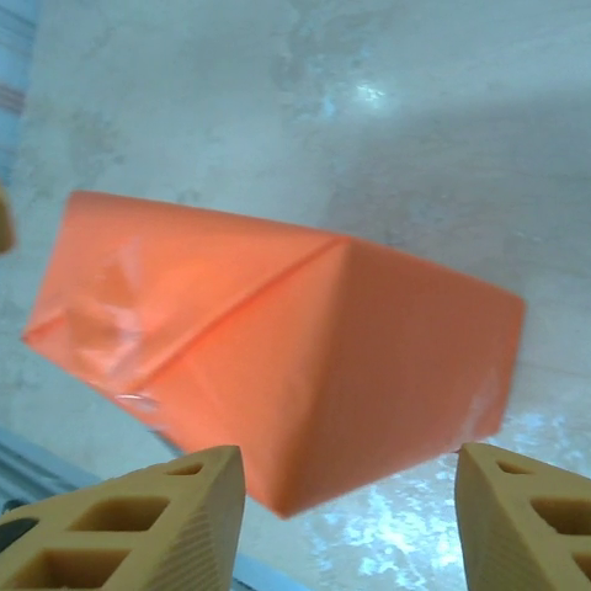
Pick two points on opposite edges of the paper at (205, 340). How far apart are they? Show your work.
True span ≈ 20.1 cm
Endpoints: (40, 286), (492, 434)
Span in pixels = sqrt((492 - 40)^2 + (434 - 286)^2) = 476 px
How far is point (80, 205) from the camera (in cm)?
18.3
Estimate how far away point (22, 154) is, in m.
0.630
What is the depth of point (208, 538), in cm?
7.4
